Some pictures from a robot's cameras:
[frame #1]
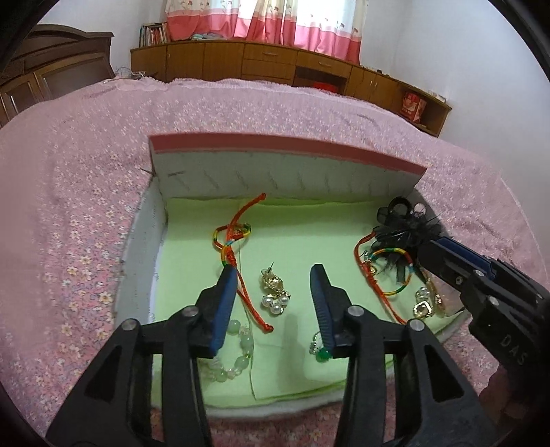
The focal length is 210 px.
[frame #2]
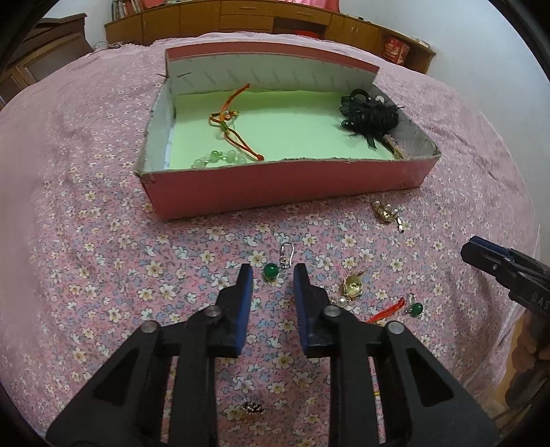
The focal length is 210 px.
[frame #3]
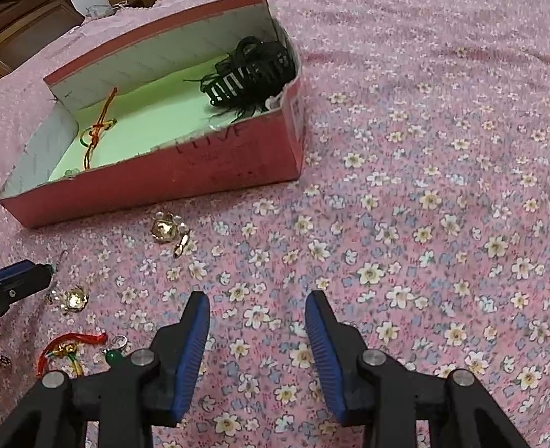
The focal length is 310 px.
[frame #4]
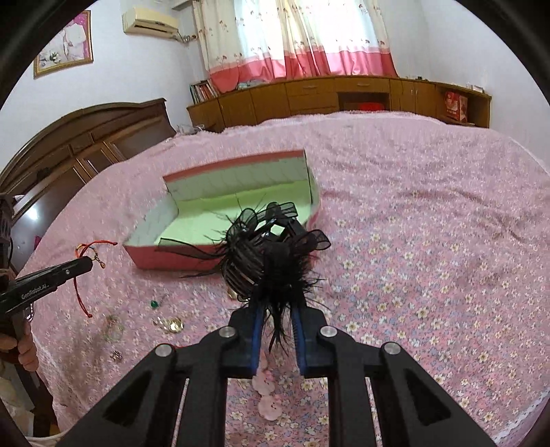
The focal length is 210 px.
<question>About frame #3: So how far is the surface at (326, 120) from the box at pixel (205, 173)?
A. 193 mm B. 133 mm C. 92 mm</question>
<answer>C. 92 mm</answer>
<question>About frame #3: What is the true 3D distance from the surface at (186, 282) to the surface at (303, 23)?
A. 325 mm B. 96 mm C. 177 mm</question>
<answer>A. 325 mm</answer>
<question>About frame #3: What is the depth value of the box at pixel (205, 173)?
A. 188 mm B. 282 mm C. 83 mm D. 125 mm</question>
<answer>A. 188 mm</answer>
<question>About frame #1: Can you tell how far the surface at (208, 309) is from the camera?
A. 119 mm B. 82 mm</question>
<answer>B. 82 mm</answer>
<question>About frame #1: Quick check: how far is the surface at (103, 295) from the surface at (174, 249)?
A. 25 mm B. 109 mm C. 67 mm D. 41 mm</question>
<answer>C. 67 mm</answer>
